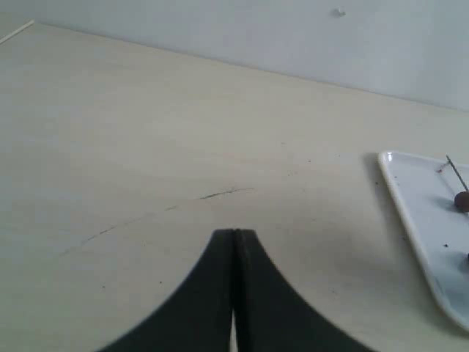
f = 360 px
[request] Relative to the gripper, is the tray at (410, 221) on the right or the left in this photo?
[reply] Right.
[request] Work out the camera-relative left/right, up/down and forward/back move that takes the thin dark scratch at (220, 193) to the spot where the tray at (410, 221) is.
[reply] Right: 8.6in / down: 1.3in / forward: 0.6in.
